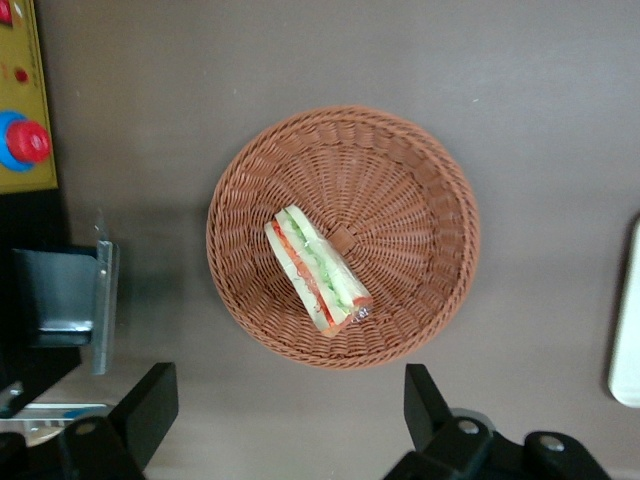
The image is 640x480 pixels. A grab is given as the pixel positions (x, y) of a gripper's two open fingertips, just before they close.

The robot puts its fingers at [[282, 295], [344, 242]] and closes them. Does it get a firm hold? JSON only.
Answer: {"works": true}

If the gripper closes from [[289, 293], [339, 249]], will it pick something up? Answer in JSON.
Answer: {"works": true}

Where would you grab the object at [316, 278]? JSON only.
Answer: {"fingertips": [[287, 291], [339, 246]]}

